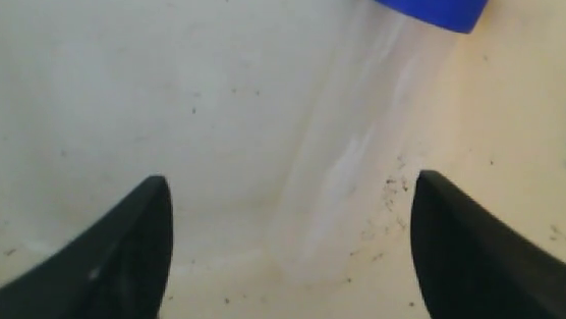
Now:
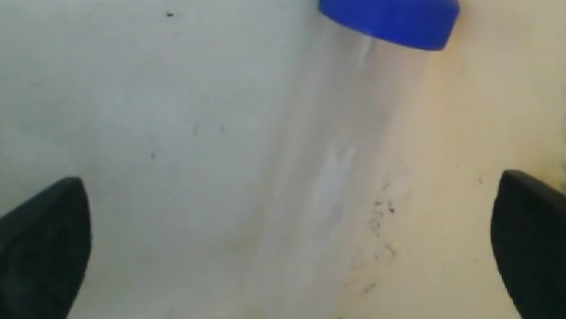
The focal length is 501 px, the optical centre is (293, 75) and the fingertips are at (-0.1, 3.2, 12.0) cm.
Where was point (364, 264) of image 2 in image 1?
[374, 236]
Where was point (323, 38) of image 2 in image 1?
[358, 15]
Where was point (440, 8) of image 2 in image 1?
out of view
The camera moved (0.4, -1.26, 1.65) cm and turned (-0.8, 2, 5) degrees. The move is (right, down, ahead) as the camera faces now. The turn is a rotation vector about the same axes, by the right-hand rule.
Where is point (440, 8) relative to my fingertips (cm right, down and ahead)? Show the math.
Match in image 1: out of view, so can't triangulate
Estimated depth ≈ 11.5 cm
Right of the camera = (x − centre x) × depth ÷ focal length = (440 − 293) × 11.5 ÷ 501 = 3.4 cm
Down from the camera = (y − centre y) × depth ÷ focal length = (8 − 75) × 11.5 ÷ 501 = -1.5 cm
From the fingertips = (right, down, depth) − fingertips = (3.4, -1.5, 11.5) − (-0.1, 3.2, 12.0) = (3.5, -4.7, -0.5) cm
Between the fingers? no
